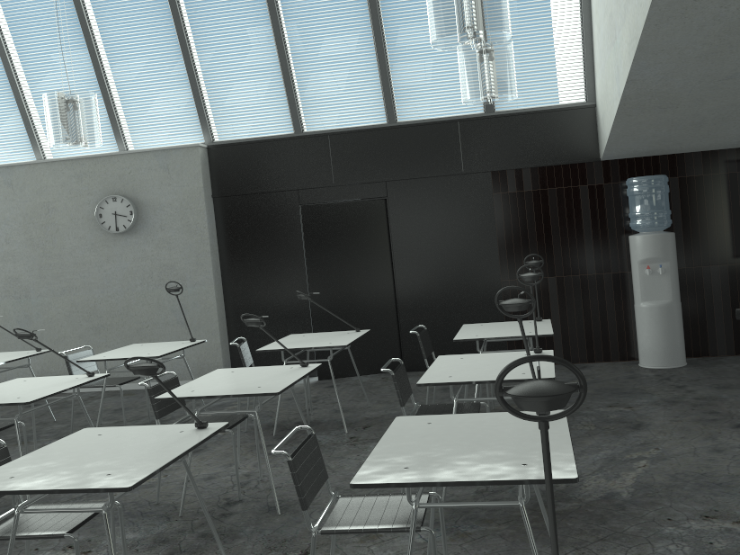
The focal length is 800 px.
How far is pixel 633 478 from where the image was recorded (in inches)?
170

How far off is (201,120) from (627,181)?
14.3 feet

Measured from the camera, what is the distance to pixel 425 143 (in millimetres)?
8039

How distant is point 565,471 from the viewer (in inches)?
95.8

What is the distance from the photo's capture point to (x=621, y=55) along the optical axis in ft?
18.2

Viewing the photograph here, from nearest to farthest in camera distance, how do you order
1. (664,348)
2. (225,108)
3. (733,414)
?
(733,414) < (664,348) < (225,108)

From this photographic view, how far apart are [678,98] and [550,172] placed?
79.7 inches

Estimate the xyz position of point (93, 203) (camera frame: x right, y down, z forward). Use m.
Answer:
(-2.95, -0.79, 8.57)

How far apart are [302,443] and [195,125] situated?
6.06 metres

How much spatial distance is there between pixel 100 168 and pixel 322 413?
386 cm

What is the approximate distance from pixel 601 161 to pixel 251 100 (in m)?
3.59

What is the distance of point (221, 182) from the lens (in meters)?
8.48

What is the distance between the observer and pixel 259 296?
851cm

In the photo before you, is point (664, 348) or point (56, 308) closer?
point (664, 348)

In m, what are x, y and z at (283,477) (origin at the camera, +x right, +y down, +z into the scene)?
(-0.53, 1.22, 4.92)

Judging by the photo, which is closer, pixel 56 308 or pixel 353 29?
pixel 353 29

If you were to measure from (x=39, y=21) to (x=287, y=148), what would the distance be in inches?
113

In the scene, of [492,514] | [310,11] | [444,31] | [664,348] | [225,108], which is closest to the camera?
[444,31]

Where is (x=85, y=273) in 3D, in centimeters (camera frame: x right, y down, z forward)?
(-305, -5, 865)

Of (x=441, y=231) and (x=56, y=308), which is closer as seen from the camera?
(x=441, y=231)

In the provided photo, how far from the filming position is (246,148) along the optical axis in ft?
27.6

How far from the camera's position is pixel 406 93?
26.2 ft

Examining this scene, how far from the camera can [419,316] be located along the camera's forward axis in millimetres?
8186
